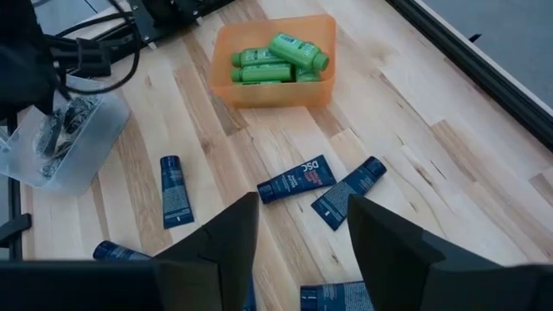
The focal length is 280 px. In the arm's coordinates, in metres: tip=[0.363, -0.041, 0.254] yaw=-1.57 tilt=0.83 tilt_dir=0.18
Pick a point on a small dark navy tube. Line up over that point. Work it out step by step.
Small dark navy tube: at (358, 182)
Spot straight below the gripper: (326, 263)
Offset right in the picture ≈ 0.048 m
Offset up in the picture ≈ 0.095 m
Picture right, in the arm's axes = (cos(yaw), sin(yaw)) = (cos(-1.57), sin(-1.57)) = (0.001, -1.000)
Picture up, in the arm's axes = (-sin(yaw), cos(yaw)) = (1.000, 0.001)
Move = offset right × picture right + offset up × picture up = 0.048 × (0.001, -1.000) + 0.095 × (1.000, 0.001) = (0.095, -0.048) m
New position = tip + move = (0.363, -0.041) + (0.095, -0.048) = (0.458, -0.089) m
Length of the move = √(0.095² + (-0.048)²) = 0.106 m
Lined up already (within 0.02 m)? 0.106 ≥ 0.02, so no
